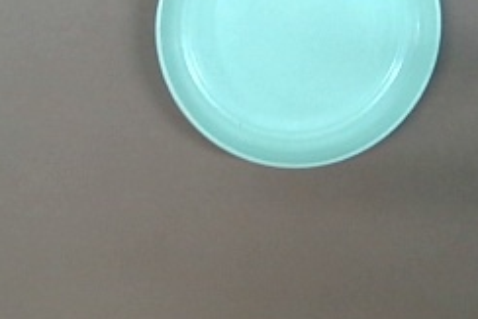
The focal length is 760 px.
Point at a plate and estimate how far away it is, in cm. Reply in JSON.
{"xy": [296, 14], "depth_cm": 54.9}
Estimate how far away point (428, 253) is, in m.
0.59
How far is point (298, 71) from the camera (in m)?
0.56
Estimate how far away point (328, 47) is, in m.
0.55
